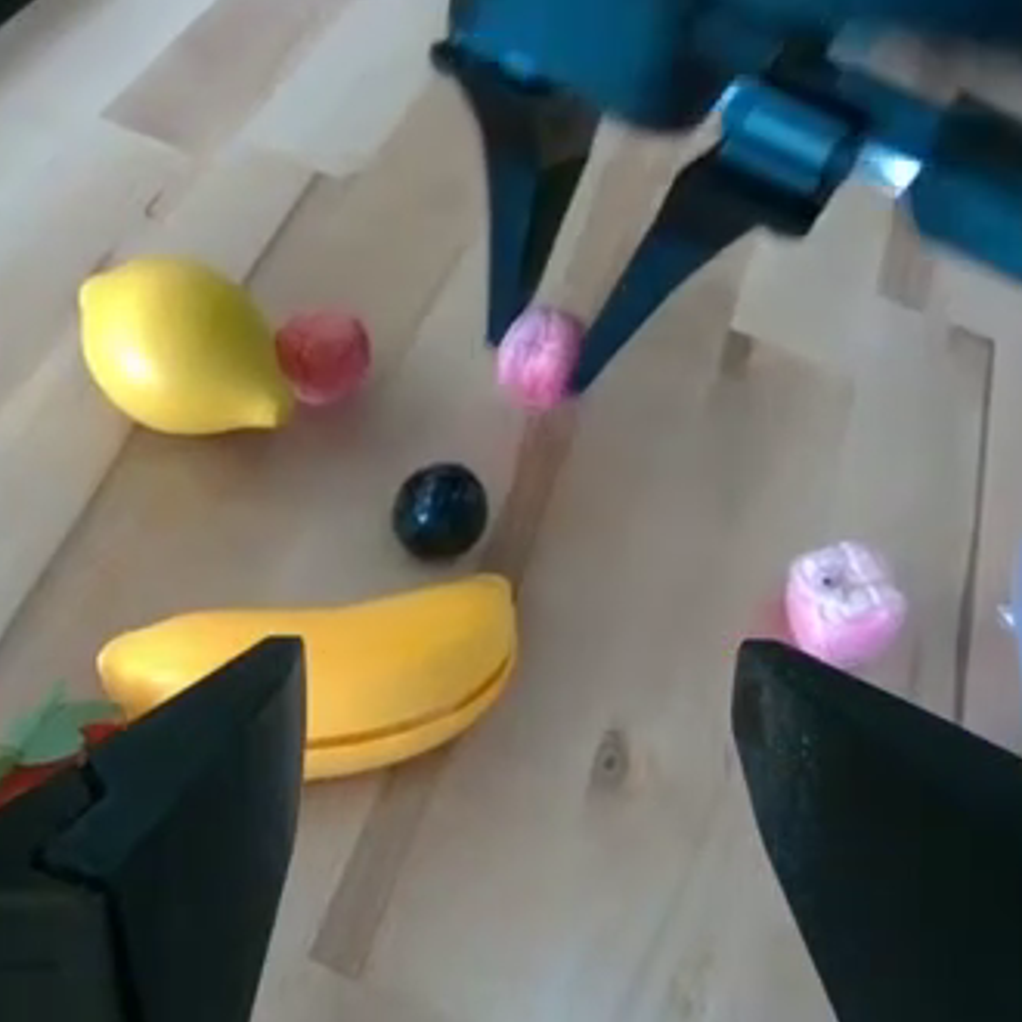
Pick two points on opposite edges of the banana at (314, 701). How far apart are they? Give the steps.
Real size ≈ 3.5 cm
Edge pixels: (302, 611), (324, 776)
Apparent size = √((324 − 302)² + (776 − 611)²) = 166 px
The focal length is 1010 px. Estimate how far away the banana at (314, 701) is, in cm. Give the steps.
Distance from the camera = focal length × real size / apparent size = 1010 × 3.5 / 166 = 21.3 cm
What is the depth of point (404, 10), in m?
0.391
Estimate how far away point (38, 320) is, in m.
0.282
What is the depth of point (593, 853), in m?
0.226
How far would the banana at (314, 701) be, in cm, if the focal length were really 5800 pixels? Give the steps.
Distance from the camera = focal length × real size / apparent size = 5800 × 3.5 / 166 = 122.3 cm
